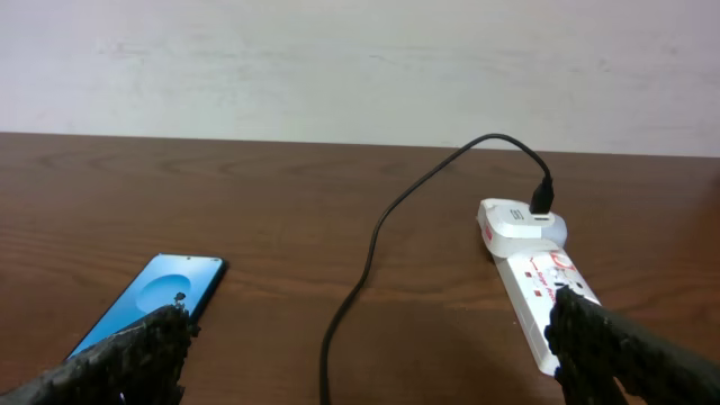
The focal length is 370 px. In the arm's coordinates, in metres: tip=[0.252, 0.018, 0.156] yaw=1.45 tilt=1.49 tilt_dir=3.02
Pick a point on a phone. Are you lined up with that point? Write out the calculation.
Phone: pixel (176, 273)
Spot straight below the gripper: below the picture
Gap right in the picture ≈ -0.164 m
Gap up in the picture ≈ 0.190 m
Picture right, in the arm's axes = (cos(yaw), sin(yaw)) = (cos(1.45), sin(1.45)) = (0.121, 0.993)
Picture up, in the arm's axes = (-sin(yaw), cos(yaw)) = (-0.993, 0.121)
Move = gap right · picture right + gap up · picture up = -0.164 · (0.121, 0.993) + 0.190 · (-0.993, 0.121) = (-0.209, -0.140) m
Target = tip + move = (0.252, 0.018) + (-0.209, -0.140) = (0.043, -0.122) m
Length of the move = √((-0.209)² + (-0.140)²) = 0.252 m
Lined up (within 0.02 m)? 0.252 ≥ 0.02, so no
